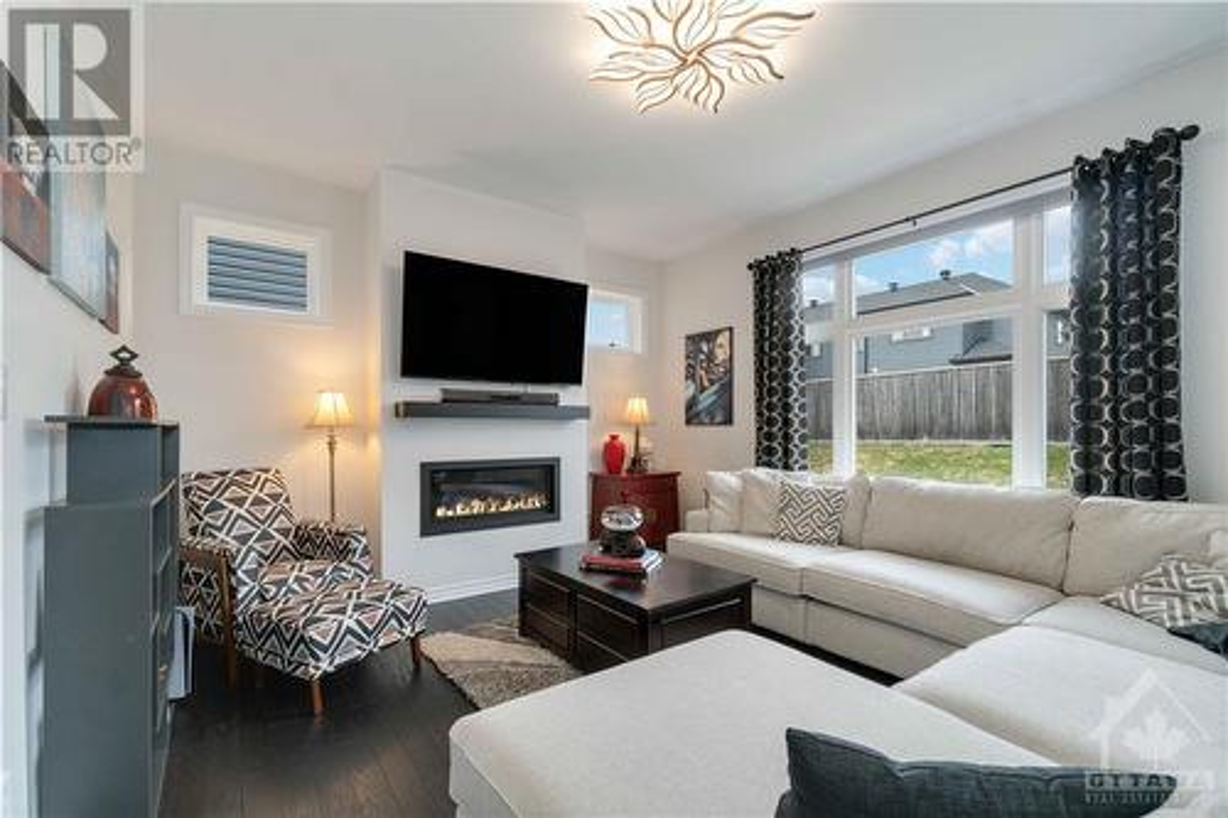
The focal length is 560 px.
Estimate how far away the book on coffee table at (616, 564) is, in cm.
259.2
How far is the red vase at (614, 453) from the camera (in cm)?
483.2
